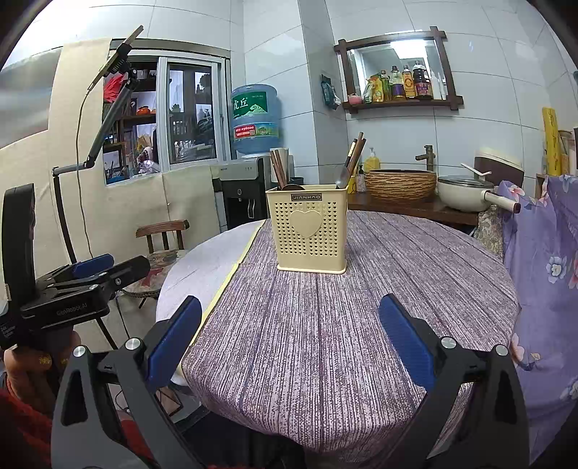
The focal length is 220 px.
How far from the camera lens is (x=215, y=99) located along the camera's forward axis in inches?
43.91

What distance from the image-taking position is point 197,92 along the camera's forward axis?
1.065 metres

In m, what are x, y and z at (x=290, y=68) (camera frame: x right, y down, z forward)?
(0.008, -0.925, 1.002)

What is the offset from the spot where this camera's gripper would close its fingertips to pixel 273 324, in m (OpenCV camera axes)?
(-0.022, 0.085, 0.147)

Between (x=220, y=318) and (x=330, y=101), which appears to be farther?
(x=330, y=101)

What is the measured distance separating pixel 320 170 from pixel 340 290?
90.4 cm

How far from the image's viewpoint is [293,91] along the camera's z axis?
1046 mm

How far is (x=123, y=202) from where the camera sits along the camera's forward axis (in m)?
0.808

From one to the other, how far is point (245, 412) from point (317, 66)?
1418 millimetres

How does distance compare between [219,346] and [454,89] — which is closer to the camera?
[219,346]

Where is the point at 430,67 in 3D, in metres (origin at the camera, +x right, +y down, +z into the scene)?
(0.811, -0.953, 0.806)

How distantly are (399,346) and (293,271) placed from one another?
33.9 cm

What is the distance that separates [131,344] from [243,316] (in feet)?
0.819

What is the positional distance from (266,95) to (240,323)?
1.092 m

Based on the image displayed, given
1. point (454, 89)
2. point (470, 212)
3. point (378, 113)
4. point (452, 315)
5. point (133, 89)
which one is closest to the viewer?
point (452, 315)

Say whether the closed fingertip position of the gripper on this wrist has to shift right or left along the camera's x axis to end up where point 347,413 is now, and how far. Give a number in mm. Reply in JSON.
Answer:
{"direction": "right", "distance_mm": 49}

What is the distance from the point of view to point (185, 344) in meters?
0.084

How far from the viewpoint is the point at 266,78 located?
111.8 cm

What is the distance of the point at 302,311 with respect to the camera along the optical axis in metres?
0.300

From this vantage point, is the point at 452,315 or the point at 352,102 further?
the point at 352,102

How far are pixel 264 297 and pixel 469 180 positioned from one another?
89.2 cm

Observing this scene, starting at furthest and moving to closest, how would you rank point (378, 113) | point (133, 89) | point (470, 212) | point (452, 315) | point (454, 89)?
point (378, 113) > point (454, 89) > point (470, 212) > point (133, 89) > point (452, 315)

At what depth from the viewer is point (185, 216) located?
108.5cm

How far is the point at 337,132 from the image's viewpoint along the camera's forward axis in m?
1.233

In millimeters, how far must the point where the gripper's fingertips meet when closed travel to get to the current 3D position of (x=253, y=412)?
131

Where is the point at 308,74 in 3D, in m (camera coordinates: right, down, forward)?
(0.101, -0.843, 0.957)

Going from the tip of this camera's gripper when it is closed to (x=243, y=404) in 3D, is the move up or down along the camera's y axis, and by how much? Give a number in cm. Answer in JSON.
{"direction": "down", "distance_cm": 12.4}
